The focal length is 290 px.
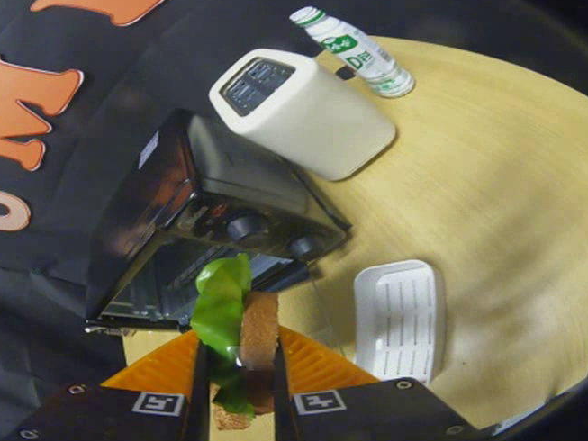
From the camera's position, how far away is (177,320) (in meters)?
0.405

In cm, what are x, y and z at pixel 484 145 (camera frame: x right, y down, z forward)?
(20.0, -8.7, 24.7)

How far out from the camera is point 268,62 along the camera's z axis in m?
0.307

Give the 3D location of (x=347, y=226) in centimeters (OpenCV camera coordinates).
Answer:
(5.9, 0.7, 32.1)

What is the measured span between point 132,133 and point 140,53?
0.209m

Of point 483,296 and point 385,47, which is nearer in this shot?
point 483,296

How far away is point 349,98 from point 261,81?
10.1 centimetres

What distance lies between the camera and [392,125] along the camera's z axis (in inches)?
12.35

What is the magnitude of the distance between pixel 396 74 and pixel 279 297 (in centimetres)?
36.2

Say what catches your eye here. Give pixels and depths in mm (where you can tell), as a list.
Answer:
- sandwich (257,333)
- green lettuce leaf (221,304)
- pale wooden tabletop (520,200)
- white slot toaster (304,117): 266 mm
- toaster oven (206,208): 202 mm
- white ribbed tray (399,316): 257 mm

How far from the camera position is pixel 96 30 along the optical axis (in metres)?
0.327

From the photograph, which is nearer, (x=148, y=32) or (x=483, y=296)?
(x=483, y=296)

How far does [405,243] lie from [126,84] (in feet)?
1.852

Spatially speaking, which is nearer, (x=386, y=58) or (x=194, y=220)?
(x=194, y=220)

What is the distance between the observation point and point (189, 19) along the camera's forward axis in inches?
15.42

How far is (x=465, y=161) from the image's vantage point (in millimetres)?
260

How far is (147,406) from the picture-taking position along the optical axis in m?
0.059

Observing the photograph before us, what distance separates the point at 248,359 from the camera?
0.350 feet
